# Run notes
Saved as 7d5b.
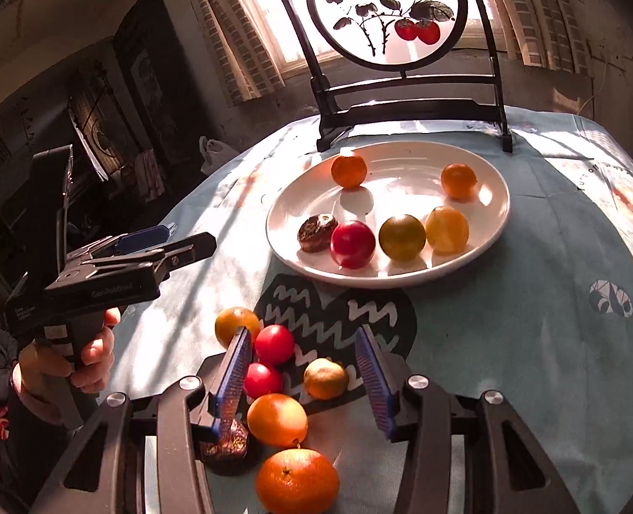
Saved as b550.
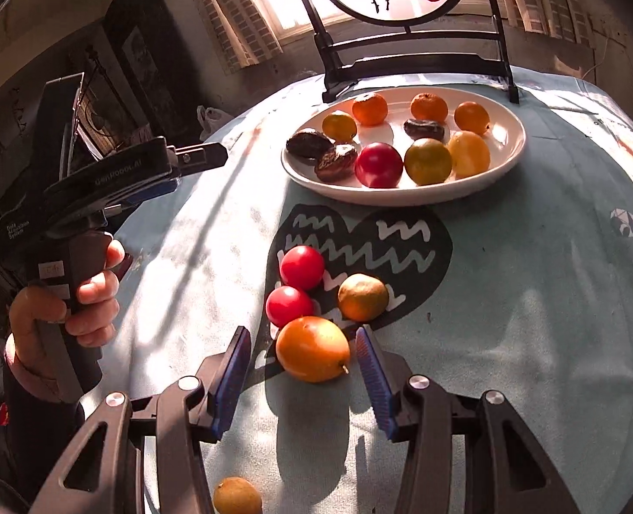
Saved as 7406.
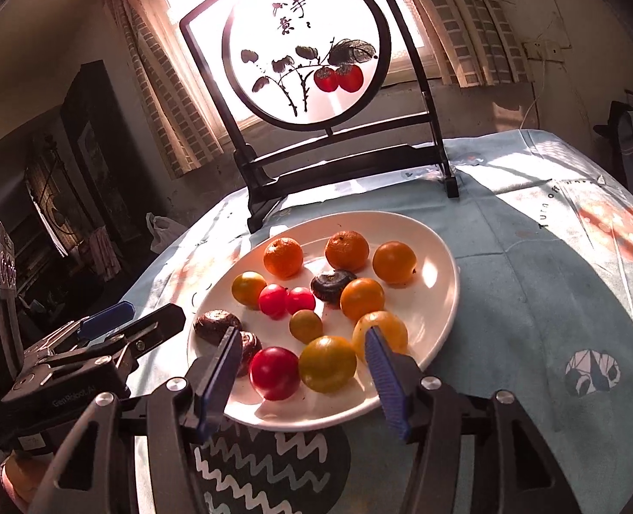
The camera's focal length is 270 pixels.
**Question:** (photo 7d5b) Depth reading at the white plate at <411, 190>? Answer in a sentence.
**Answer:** The white plate at <411, 190> lies at roughly 29.2 centimeters from the camera.

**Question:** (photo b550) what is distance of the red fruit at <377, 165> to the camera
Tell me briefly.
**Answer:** The depth of the red fruit at <377, 165> is 19.0 centimeters.

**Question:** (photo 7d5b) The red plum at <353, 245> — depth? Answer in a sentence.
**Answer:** Judging by eye, the red plum at <353, 245> is 20.7 centimeters from the camera.

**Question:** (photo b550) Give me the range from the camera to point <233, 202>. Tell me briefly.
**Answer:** The distance from the camera to point <233, 202> is 30.1 centimeters.

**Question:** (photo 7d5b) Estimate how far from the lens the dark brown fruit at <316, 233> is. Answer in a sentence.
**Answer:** The depth of the dark brown fruit at <316, 233> is 24.6 centimeters.

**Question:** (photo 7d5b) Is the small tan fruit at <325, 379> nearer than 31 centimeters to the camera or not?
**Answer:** yes

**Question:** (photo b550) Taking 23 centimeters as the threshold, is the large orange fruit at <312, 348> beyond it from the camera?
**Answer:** no

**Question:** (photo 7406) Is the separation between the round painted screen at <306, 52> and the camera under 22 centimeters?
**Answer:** no

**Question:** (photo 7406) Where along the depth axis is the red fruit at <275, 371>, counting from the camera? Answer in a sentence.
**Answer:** The range from the camera to the red fruit at <275, 371> is 16.7 centimeters.

